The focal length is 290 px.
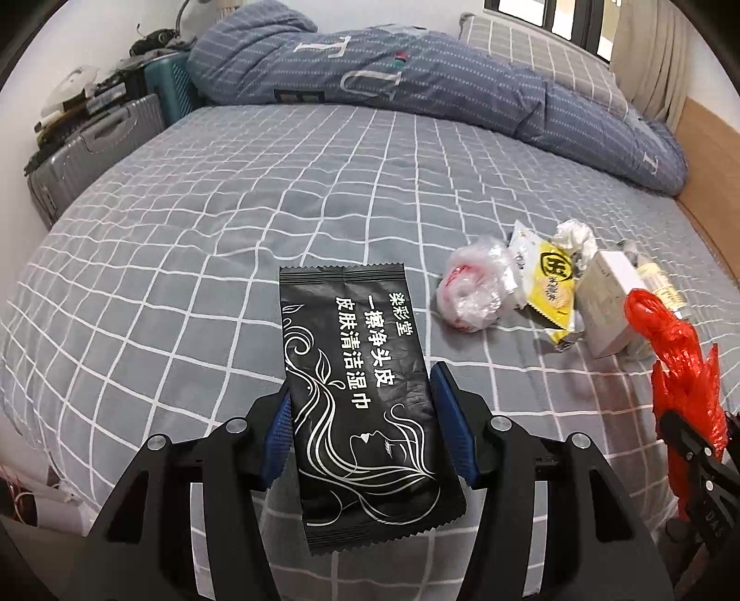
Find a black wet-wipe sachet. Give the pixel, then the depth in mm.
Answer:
[361,398], 103 mm

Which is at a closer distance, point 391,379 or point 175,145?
point 391,379

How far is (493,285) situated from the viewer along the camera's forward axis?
16.7 cm

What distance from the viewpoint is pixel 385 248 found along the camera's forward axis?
24.1cm

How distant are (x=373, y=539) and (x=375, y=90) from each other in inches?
31.40

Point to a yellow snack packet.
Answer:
(553,289)

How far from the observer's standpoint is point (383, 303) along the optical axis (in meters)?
0.126

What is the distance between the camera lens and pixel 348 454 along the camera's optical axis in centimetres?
9.0

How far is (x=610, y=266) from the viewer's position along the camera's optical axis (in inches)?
6.58

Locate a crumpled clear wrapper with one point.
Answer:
(472, 296)

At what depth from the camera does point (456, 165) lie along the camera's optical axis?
0.401 meters

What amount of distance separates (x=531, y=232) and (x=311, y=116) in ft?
1.802

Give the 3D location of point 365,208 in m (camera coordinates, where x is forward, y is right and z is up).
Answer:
(0.280, -0.001, 0.097)

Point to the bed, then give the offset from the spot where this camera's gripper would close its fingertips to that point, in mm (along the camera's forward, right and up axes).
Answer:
(231,194), offset (163, -160, 164)

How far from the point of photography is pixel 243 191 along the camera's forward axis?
0.298 meters

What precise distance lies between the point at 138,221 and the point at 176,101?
2.317 ft

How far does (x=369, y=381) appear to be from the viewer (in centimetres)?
10.7

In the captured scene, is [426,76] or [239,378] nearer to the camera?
[239,378]

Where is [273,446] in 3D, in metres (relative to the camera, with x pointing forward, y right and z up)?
(0.070, -0.027, -0.041)

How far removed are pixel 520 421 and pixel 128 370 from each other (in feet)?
0.901

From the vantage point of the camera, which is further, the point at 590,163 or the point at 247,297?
the point at 590,163
